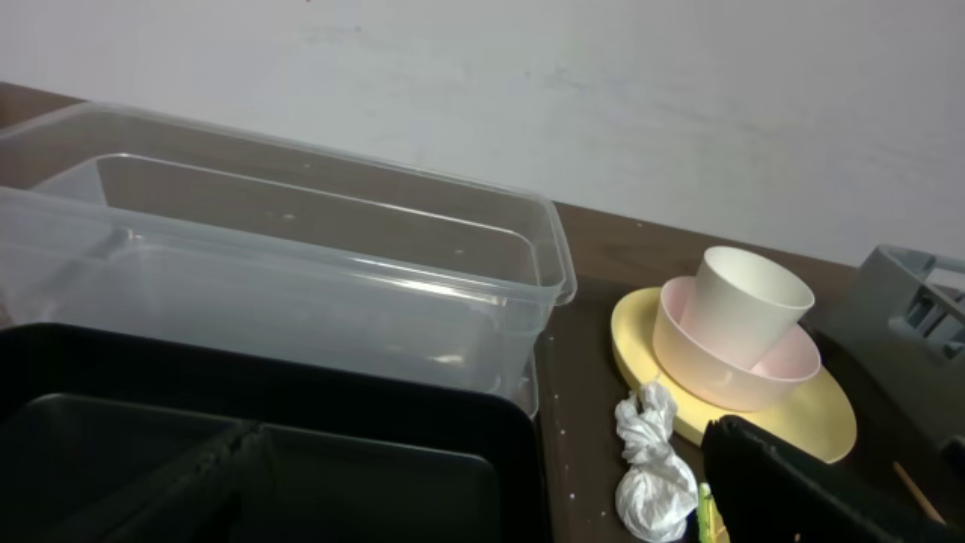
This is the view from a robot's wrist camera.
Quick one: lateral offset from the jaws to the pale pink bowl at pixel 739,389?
Right 0.174 m.

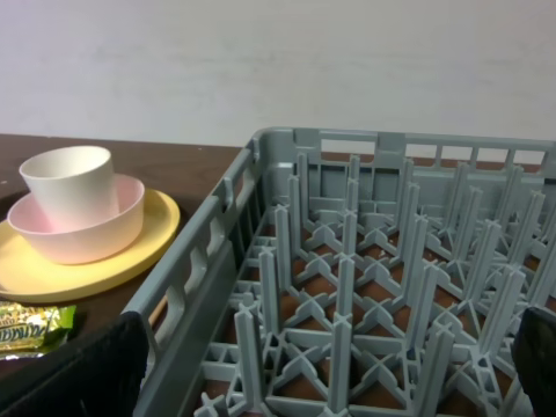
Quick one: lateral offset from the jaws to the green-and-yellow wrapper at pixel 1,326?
Left 0.248 m.

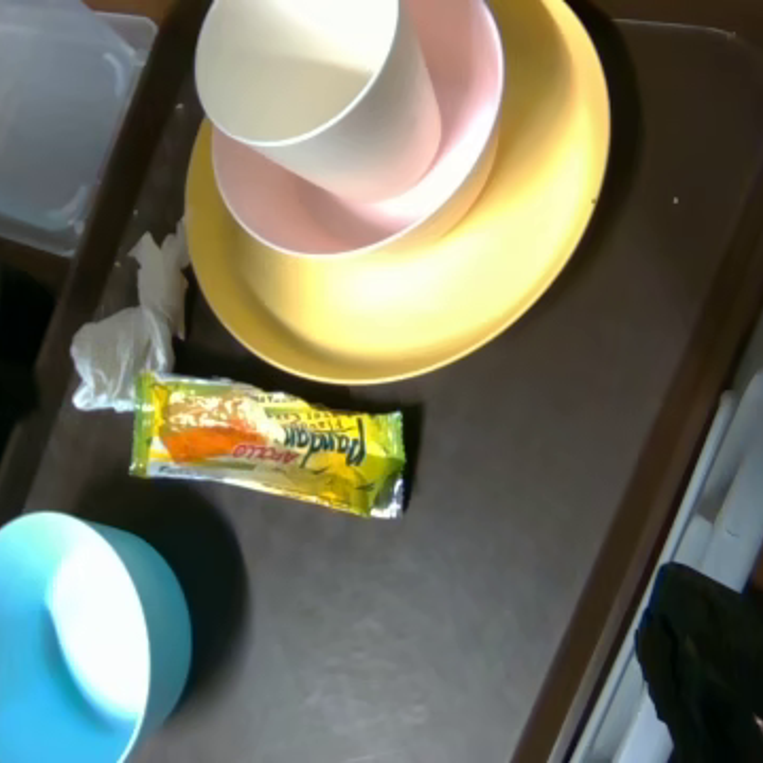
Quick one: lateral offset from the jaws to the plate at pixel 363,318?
Right 0.029 m.

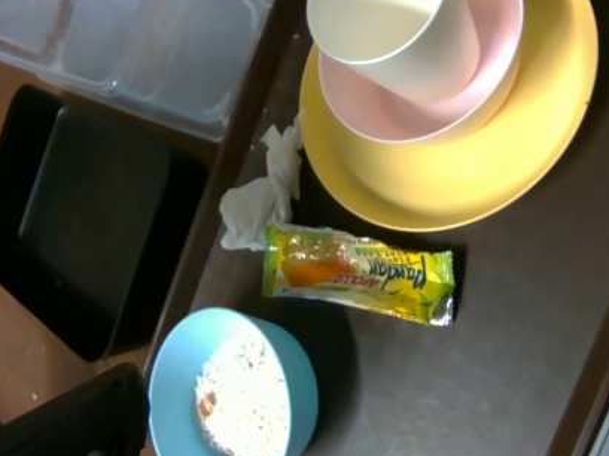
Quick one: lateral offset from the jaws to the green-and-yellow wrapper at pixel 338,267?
Left 0.025 m.

